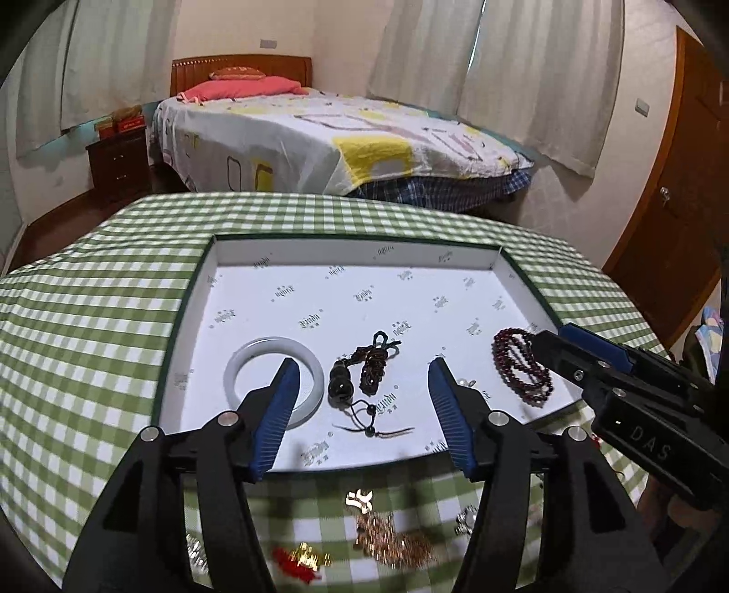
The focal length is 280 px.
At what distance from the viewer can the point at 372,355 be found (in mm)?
201

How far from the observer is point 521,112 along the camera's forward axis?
45.23 inches

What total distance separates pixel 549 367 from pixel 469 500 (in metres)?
0.098

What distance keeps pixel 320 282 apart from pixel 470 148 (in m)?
1.029

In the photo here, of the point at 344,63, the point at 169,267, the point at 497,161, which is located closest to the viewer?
the point at 169,267

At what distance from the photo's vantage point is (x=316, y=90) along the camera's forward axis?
2012 millimetres

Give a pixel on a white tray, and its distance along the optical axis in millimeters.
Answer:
(319, 250), 274 millimeters

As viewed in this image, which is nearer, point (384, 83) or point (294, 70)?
point (384, 83)

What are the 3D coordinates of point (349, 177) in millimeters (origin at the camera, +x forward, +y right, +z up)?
(458, -27, 202)

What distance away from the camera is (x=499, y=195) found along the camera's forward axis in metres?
1.220

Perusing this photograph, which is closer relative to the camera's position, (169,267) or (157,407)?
(157,407)

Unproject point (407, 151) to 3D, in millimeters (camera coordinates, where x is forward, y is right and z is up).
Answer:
(560, 94, 315)

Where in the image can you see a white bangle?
(238, 362)

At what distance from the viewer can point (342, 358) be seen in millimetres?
205

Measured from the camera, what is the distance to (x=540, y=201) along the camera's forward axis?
1403 millimetres

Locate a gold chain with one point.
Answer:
(392, 543)

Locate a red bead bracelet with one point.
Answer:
(515, 365)

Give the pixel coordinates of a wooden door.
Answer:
[675, 183]

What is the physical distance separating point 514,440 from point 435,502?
0.366 ft

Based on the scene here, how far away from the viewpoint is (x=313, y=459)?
14.6 cm

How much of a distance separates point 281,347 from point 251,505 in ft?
0.376

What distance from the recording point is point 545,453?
0.200ft

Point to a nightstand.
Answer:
(119, 160)
